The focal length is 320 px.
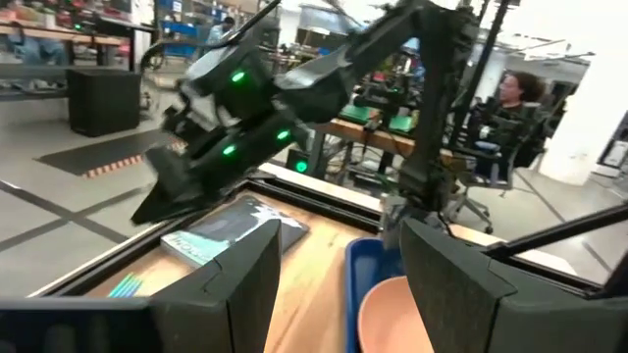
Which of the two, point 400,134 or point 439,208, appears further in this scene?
point 400,134

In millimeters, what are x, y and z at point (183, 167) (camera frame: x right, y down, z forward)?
(-123, -11, 295)

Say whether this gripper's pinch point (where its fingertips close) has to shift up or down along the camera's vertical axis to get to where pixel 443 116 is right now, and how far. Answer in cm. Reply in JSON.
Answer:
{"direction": "up", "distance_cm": 12.0}

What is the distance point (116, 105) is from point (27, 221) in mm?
1477

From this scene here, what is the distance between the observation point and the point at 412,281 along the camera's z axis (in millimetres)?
95

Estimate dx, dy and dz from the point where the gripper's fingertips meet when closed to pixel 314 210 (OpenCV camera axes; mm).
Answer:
(-14, 45, 556)

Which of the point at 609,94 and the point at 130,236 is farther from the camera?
the point at 609,94

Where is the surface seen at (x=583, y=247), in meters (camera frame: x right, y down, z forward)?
(2.127, 0.543, 2.504)

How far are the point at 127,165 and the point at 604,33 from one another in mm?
5286

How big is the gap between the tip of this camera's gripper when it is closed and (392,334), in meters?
0.35

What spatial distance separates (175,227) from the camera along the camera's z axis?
49.5 cm

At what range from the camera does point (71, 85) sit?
2.54 meters

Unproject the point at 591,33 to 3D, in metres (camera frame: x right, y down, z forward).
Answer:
(3.342, -1.772, 3.828)

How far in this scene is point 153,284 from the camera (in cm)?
40.2

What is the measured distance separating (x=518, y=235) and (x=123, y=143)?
329.4 centimetres

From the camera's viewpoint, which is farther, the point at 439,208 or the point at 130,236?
the point at 130,236

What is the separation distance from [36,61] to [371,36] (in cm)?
351.2

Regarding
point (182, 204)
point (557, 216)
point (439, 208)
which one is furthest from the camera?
point (557, 216)

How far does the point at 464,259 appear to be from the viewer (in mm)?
75

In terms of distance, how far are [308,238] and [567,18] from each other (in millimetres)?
5071

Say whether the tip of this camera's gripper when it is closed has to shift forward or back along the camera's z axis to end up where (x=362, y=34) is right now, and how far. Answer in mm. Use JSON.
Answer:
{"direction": "forward", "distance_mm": 284}

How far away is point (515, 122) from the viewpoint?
4.630ft

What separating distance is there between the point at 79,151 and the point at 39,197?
0.71 meters

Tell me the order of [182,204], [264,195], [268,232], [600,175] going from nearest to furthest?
[268,232] → [182,204] → [264,195] → [600,175]

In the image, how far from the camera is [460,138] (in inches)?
63.64

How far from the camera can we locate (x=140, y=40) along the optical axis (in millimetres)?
3564

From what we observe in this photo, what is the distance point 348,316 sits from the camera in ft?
1.33
